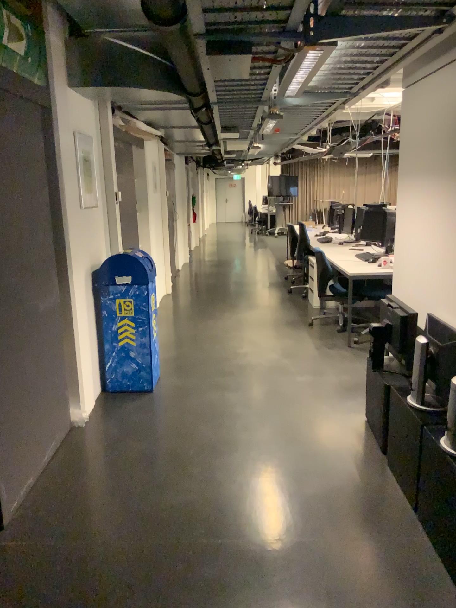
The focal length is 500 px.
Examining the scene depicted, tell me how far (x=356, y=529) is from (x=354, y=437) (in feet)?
2.88

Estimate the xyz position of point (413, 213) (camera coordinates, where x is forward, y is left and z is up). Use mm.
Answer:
(2863, -1056, 474)

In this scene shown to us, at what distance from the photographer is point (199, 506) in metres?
2.47

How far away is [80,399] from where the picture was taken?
3.50 meters

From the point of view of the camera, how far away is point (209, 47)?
212cm

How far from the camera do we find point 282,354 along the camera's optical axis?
15.3 feet

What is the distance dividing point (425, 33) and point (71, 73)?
222 cm

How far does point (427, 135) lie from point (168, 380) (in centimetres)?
262

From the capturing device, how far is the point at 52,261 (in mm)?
3039

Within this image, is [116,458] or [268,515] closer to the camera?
[268,515]

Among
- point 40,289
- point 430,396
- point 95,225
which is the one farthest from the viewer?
point 95,225

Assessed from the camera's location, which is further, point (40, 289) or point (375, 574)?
point (40, 289)

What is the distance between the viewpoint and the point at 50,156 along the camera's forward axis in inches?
117

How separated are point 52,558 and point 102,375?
72.0 inches

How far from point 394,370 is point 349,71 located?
168cm

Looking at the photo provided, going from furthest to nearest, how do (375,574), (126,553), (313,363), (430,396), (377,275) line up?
(377,275) > (313,363) > (430,396) > (126,553) > (375,574)

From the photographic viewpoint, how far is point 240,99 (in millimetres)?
3424

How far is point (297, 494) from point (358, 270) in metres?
2.86

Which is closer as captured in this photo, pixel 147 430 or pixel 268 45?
pixel 268 45

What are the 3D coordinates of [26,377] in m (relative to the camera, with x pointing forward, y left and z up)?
(2.59, 1.03, -0.41)

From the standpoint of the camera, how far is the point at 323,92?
338 centimetres

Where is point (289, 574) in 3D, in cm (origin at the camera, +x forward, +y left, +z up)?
(203, -25, -111)

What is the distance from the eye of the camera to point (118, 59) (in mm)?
3348
